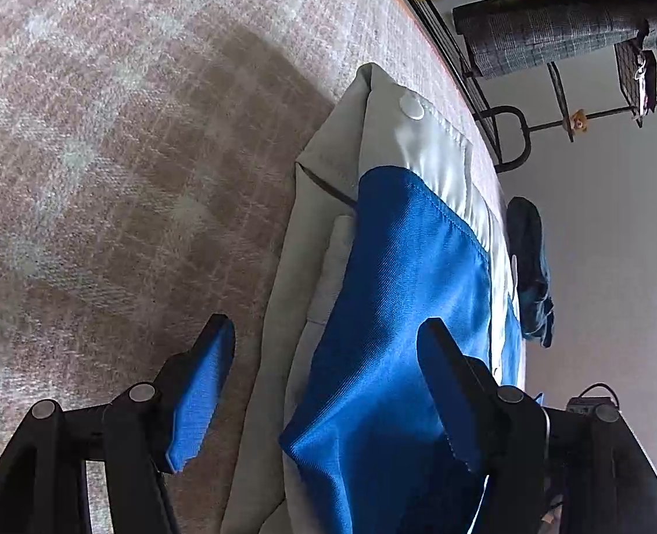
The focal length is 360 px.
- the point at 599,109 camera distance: 112.3 cm
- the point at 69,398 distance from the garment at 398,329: 11.8 cm
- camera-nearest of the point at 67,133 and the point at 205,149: the point at 67,133
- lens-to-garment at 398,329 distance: 13.1 cm
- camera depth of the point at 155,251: 12.0 cm
